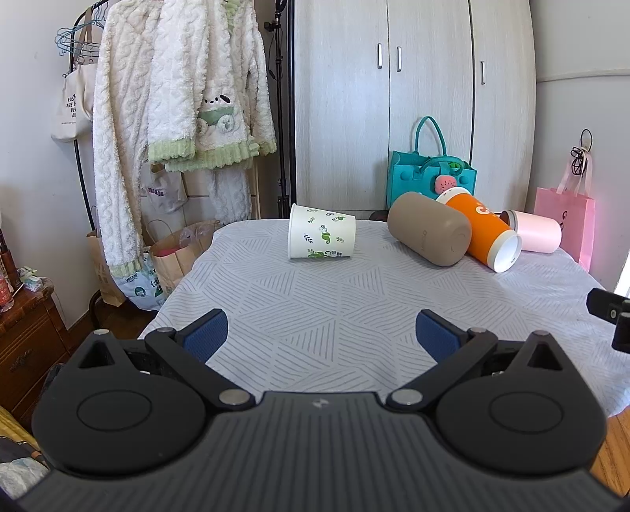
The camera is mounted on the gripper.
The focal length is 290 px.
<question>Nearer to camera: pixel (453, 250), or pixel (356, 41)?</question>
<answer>pixel (453, 250)</answer>
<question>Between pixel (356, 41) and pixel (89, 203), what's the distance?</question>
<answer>1317 mm</answer>
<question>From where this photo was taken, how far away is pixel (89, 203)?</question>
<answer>1043 mm</answer>
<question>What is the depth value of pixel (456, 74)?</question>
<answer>904 mm</answer>
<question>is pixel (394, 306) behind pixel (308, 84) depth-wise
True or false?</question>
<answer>false</answer>
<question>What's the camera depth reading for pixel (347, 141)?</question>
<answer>1021 mm</answer>
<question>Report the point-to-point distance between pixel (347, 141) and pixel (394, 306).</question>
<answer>853 mm</answer>
